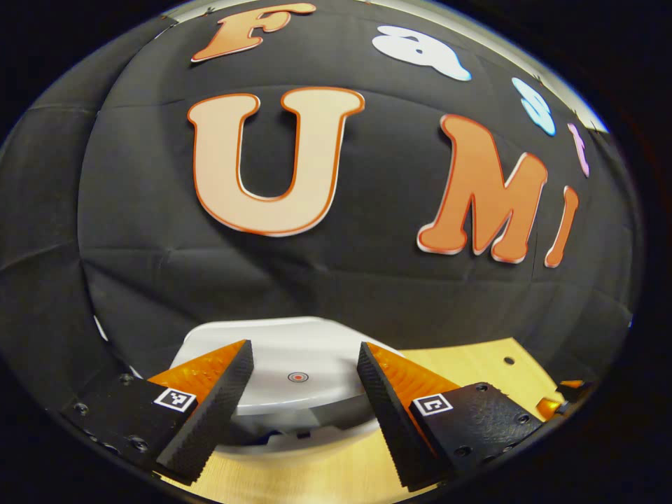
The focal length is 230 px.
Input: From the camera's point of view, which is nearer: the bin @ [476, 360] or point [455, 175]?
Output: point [455, 175]
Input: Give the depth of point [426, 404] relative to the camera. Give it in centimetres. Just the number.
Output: 6.8
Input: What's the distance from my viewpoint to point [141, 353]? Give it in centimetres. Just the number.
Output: 42.6
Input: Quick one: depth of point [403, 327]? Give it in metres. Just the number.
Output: 0.535
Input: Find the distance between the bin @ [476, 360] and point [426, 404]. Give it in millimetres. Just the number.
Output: 680
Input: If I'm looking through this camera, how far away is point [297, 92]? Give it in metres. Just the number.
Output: 0.272
